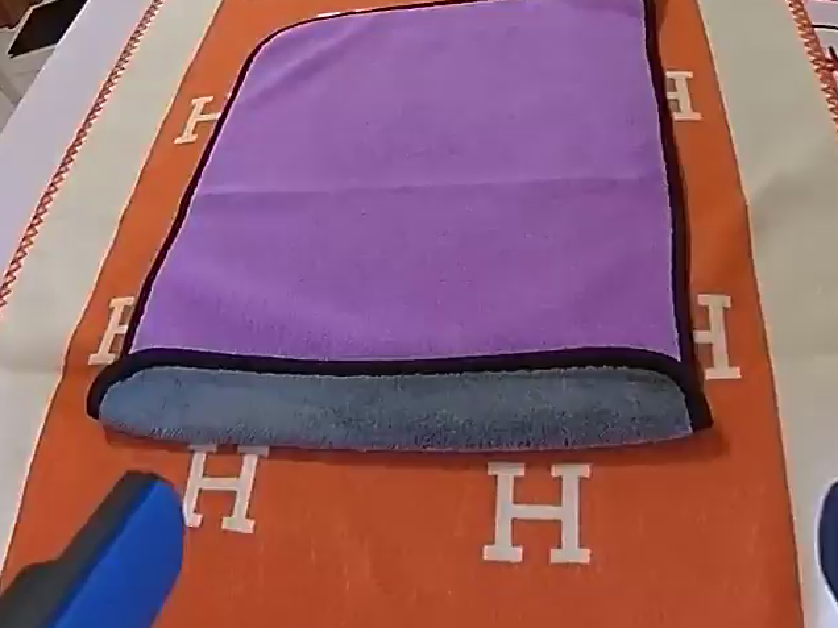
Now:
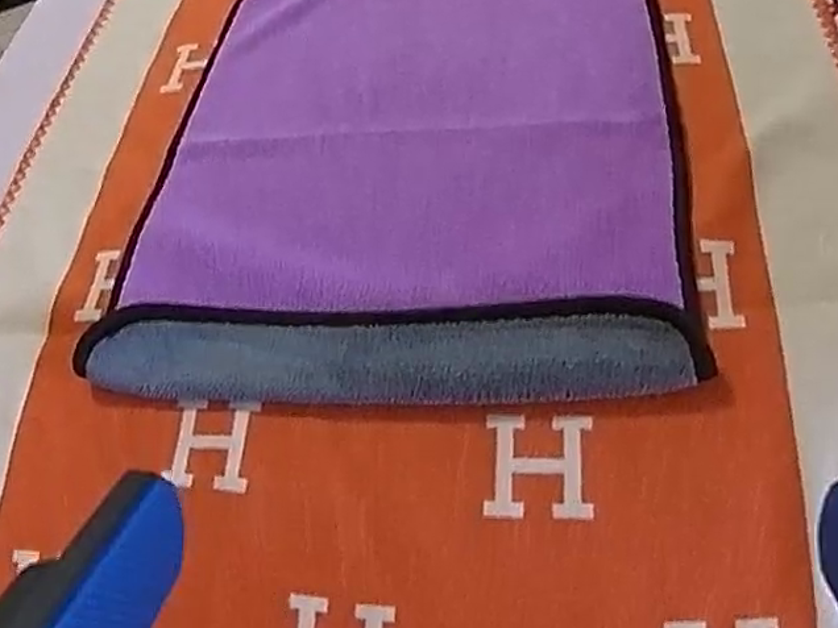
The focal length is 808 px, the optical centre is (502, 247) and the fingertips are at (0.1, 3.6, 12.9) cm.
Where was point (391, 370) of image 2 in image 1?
[396, 418]
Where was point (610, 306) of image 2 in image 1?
[609, 358]
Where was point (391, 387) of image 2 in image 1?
[396, 435]
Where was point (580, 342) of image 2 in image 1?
[580, 393]
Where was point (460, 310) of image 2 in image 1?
[464, 360]
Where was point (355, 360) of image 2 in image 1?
[361, 408]
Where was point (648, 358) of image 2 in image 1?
[645, 408]
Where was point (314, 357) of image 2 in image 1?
[322, 404]
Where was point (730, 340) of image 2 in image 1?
[726, 391]
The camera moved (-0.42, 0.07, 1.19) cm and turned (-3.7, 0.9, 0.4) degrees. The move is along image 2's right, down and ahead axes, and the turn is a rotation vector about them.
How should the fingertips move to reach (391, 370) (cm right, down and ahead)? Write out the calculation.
Same point in image 1: (396, 418)
Lens distortion: small
Without the rotation = (396, 418) rotated by (3.7, -0.9, -0.4) degrees = (385, 365)
Shift in x = 385 - 391 = -6 px, too small to triangulate
Depth ≈ 34.4 cm
Right of the camera = (x - centre x) · depth / focal length = (391 - 502) · 34.4 / 808 = -4.7 cm
Down from the camera = (y - centre y) · depth / focal length = (370 - 247) · 34.4 / 808 = 5.2 cm
From the fingertips = (right, down, depth) - fingertips = (-4.7, 5.2, 34.4) - (0.1, 3.6, 12.9) = (-4.8, 1.6, 21.5) cm
Would the fingertips close on that exact spot? no
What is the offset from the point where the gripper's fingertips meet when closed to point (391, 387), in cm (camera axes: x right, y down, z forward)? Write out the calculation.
Same point in image 1: (396, 435)
Lens distortion: small
Without the rotation = (396, 435) rotated by (3.7, -0.9, -0.4) degrees = (386, 382)
Shift in x = 386 - 391 = -5 px, too small to triangulate
Depth ≈ 33.9 cm
Right of the camera = (x - centre x) · depth / focal length = (391 - 502) · 33.9 / 808 = -4.7 cm
Down from the camera = (y - centre y) · depth / focal length = (387 - 247) · 33.9 / 808 = 5.9 cm
From the fingertips = (right, down, depth) - fingertips = (-4.7, 5.9, 33.9) - (0.1, 3.6, 12.9) = (-4.8, 2.3, 21.0) cm
Would the fingertips close on that exact spot? no
